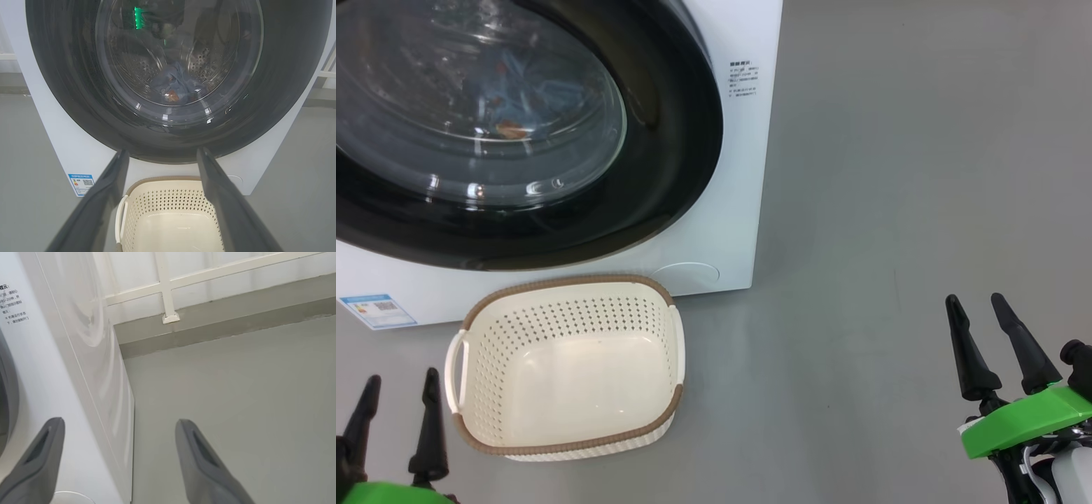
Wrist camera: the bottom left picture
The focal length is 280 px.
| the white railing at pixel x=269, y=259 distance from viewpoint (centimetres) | 104.7 |
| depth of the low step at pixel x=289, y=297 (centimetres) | 107.9 |
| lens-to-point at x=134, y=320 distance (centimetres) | 113.1 |
